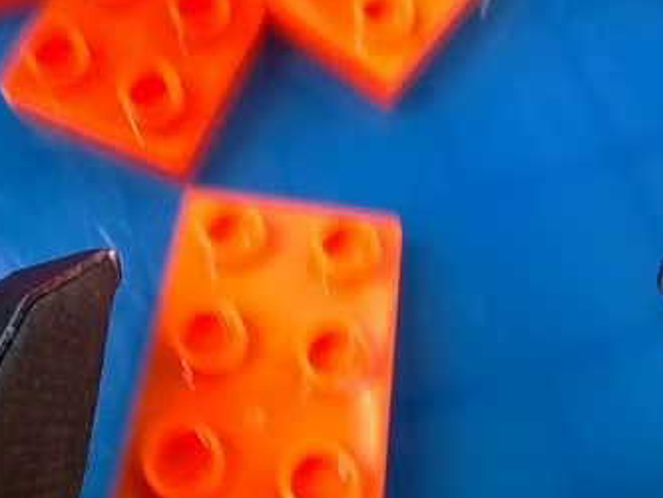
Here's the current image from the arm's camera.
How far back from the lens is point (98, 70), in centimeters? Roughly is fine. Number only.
12
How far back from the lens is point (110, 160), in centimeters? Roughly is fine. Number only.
13
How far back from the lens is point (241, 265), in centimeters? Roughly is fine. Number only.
11
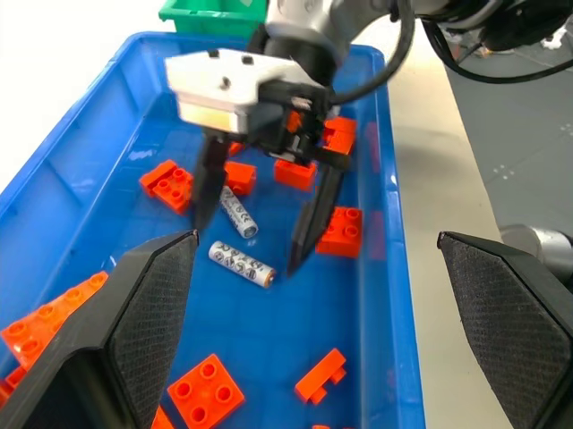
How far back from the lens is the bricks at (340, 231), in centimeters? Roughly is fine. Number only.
24
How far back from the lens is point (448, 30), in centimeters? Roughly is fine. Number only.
26
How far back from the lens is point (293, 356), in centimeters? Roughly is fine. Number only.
20
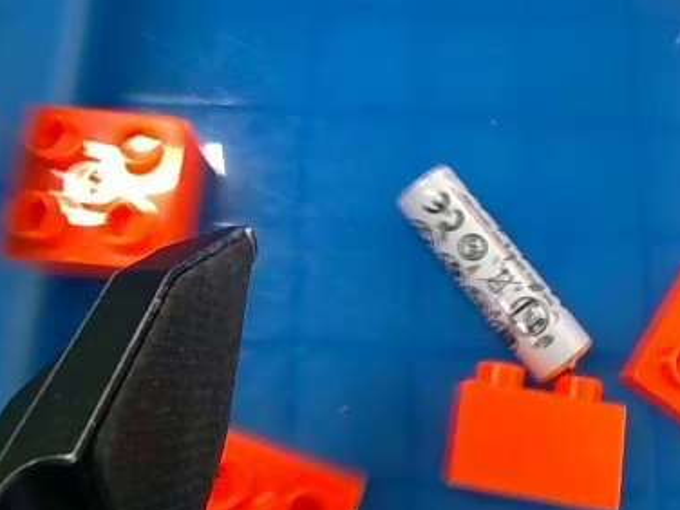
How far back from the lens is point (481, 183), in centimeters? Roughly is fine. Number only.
16
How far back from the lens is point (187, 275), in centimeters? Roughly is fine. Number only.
8
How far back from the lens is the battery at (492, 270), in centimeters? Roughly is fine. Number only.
15
